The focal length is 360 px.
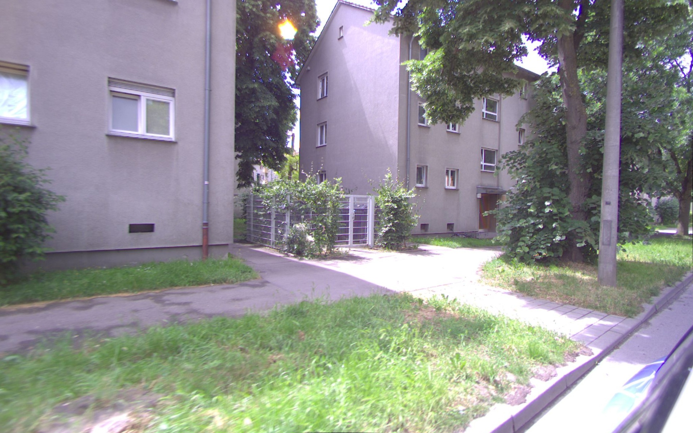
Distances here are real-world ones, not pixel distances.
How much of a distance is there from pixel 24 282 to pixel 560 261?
10.3m

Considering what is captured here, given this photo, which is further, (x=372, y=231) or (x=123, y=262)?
(x=372, y=231)

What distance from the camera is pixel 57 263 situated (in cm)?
647

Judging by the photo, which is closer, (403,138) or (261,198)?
(261,198)

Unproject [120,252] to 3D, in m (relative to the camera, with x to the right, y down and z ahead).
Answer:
(-4.34, 0.75, 7.02)

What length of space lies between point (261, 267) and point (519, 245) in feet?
21.4

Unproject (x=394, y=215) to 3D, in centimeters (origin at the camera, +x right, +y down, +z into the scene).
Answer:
(168, 9, 1137)

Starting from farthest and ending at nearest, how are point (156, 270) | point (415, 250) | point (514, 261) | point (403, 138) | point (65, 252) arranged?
1. point (403, 138)
2. point (415, 250)
3. point (514, 261)
4. point (65, 252)
5. point (156, 270)

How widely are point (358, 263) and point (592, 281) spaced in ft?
15.3

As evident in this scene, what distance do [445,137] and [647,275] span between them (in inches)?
448

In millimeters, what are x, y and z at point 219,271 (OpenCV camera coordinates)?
(-2165, 1008, 6340)

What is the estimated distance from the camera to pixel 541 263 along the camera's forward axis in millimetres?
8312

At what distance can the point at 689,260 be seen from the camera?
1006cm

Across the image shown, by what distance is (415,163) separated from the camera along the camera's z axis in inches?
644

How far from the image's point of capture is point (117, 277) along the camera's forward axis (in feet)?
17.9

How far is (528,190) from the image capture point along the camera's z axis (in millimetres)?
9860

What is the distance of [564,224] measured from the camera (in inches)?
316

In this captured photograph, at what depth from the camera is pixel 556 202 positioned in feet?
27.2

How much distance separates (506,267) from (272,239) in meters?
6.62

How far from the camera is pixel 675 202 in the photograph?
4195 cm

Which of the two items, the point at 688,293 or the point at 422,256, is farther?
the point at 422,256

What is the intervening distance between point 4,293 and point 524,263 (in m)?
8.88

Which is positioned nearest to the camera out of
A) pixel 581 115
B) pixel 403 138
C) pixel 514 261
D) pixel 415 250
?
pixel 514 261
